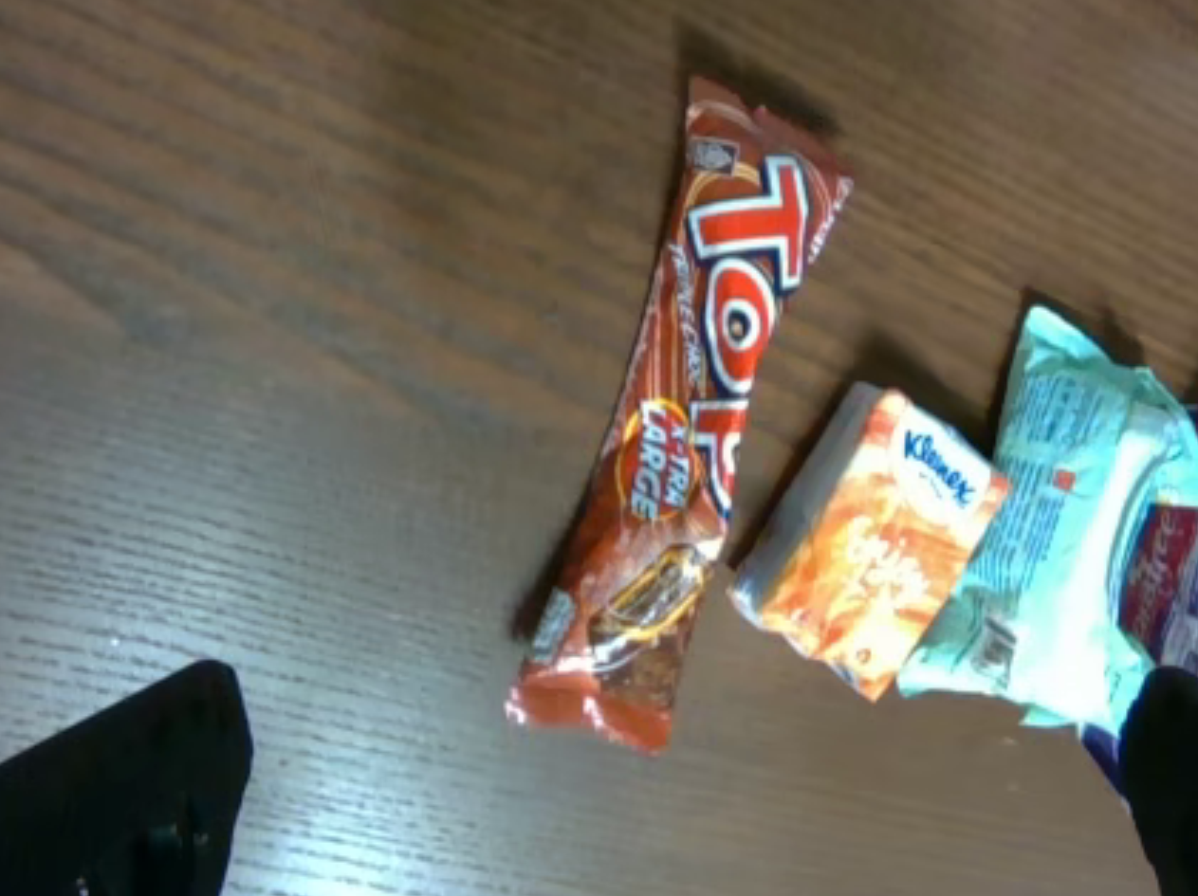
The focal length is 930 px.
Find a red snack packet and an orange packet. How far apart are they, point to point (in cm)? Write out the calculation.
Red snack packet: pixel (764, 192), depth ≈ 22.7 cm
Orange packet: pixel (877, 524), depth ≈ 24.5 cm
Offset across the image ≈ 9.0 cm
Depth offset = 24.5 - 22.7 = 1.8 cm
Total distance = sqrt(offset across the image^2 + depth offset^2) = sqrt(9.0^2 + 1.8^2) = 9.2 cm
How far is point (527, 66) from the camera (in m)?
0.237
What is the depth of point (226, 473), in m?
0.230
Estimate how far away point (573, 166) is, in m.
0.243
